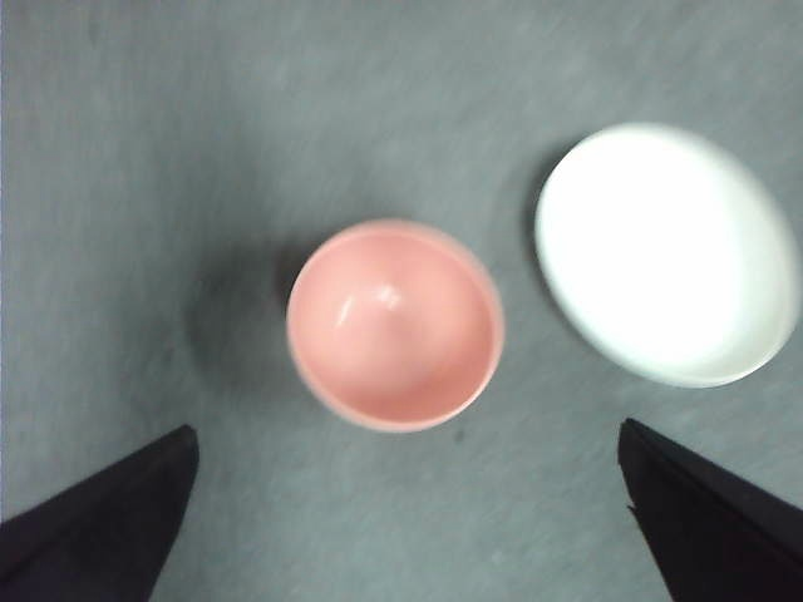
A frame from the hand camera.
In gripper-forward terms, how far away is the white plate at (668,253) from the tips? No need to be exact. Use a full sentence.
Projected onto the approach axis, the distance from the fingertips to the white plate at (668,253) comes to 0.31 metres.

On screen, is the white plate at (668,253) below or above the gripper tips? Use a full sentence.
The white plate at (668,253) appears above the gripper tips in the picture.

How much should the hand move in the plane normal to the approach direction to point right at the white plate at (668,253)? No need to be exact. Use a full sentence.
It's 0.19 metres right and 0.05 metres down in the gripper's frame.

